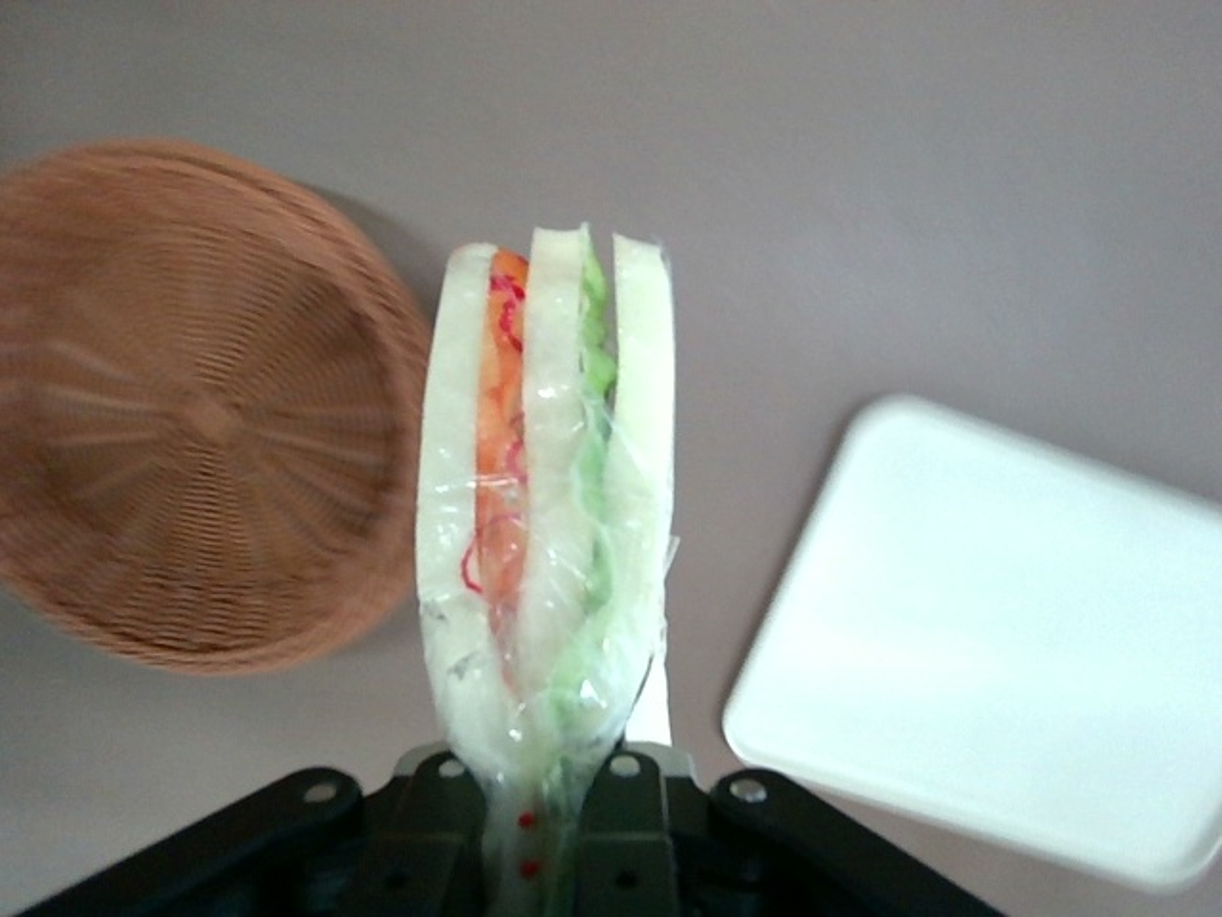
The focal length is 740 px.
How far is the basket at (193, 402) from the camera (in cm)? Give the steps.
Physical size ≈ 28.7 cm
Edge pixels: (214, 151), (214, 673)
Apparent size = 673 - 151 = 522 px
Distance from the camera = focal length × physical size / apparent size = 740 × 28.7 / 522 = 40.7 cm
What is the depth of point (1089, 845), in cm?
53.9
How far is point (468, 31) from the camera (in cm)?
39.3
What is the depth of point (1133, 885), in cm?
54.9
